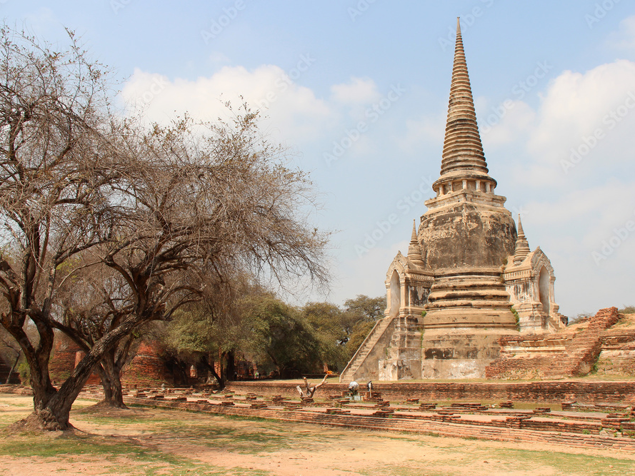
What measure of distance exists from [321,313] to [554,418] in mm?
35821

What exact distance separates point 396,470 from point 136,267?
5539mm

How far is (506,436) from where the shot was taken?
10.5 metres

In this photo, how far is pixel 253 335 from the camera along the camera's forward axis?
28346mm

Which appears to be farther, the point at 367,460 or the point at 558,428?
the point at 558,428

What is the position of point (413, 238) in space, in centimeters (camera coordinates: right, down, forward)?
(459, 0, 2766)

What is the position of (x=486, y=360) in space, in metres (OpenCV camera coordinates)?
(6.64, 4.81, 22.92)

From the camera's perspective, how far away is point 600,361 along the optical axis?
18445 millimetres

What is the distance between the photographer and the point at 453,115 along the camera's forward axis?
28889 mm

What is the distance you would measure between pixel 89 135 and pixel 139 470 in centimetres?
541

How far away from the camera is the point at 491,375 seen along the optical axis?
21184 millimetres

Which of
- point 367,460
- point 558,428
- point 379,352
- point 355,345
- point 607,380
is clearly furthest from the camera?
point 355,345

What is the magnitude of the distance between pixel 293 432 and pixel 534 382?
7403 millimetres

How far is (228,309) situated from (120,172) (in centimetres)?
533

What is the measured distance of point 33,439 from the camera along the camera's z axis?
372 inches

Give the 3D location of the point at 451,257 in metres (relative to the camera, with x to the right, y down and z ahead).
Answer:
(6.03, 0.90, 26.28)

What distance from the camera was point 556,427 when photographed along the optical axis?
34.0 ft

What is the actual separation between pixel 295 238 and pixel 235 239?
122 centimetres

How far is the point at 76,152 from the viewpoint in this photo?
31.3 ft

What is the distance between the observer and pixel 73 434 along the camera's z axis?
9.98 m

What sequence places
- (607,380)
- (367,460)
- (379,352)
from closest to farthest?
(367,460) < (607,380) < (379,352)

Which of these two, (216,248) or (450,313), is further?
(450,313)

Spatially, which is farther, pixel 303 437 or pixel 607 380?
pixel 607 380
